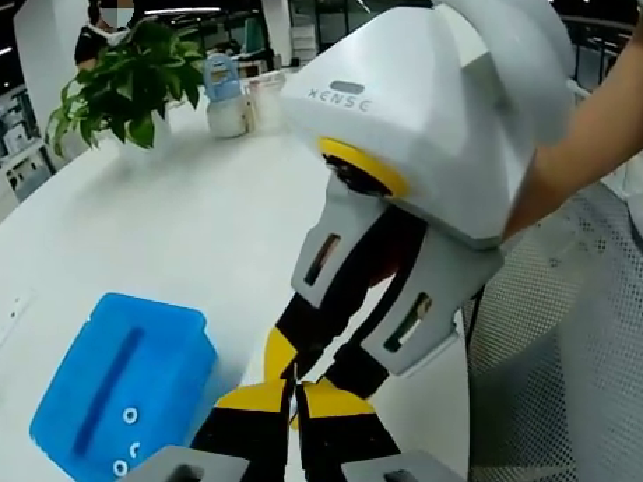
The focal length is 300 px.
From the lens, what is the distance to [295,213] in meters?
0.40

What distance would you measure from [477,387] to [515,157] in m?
0.23

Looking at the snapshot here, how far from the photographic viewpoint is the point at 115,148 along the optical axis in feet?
2.48

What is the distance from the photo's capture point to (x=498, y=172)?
0.207 feet

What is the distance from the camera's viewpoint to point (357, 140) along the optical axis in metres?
0.06

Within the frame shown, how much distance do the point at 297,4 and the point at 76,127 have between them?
5.53 meters

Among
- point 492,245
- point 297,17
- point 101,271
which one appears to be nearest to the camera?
point 492,245

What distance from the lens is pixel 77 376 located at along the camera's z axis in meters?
0.17

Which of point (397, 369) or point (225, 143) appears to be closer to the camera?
point (397, 369)

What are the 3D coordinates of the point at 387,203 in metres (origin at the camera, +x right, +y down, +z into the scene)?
(0.028, -0.016, 0.120)

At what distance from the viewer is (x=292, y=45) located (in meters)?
4.69

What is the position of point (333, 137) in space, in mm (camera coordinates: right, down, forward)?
(3, -24, 67)

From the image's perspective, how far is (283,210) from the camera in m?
0.41

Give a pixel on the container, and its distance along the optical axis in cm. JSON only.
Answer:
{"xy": [120, 386], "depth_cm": 20.5}

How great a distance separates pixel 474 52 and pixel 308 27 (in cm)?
588.9

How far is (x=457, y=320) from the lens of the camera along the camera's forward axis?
25.5 centimetres

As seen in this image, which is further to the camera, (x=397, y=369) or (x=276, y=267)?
(x=276, y=267)

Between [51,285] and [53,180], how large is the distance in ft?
2.09

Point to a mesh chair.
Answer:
(589, 394)
